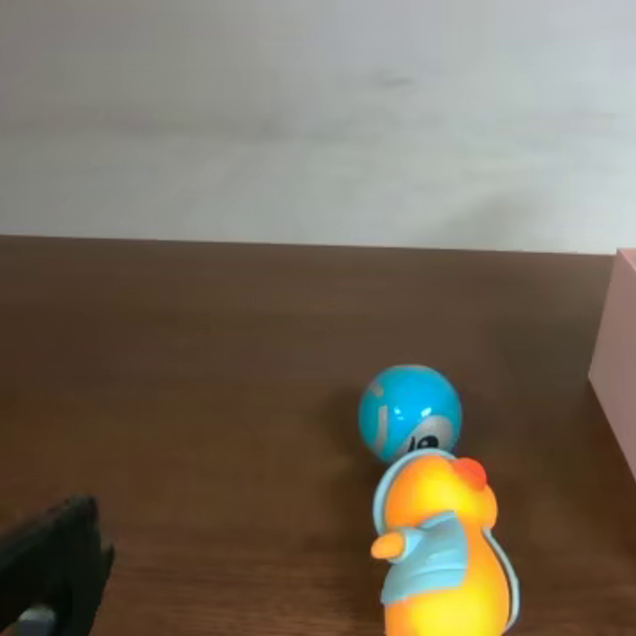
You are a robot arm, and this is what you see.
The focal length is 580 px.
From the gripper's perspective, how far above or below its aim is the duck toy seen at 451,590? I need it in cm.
12.0 down
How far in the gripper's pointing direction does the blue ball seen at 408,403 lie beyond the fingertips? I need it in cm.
19.1
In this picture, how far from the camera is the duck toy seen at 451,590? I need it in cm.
22.2
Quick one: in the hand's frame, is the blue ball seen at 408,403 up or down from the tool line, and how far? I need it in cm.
10.8 down
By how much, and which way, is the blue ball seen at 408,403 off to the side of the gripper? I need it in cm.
1.3 right
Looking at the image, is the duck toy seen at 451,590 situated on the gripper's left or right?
right
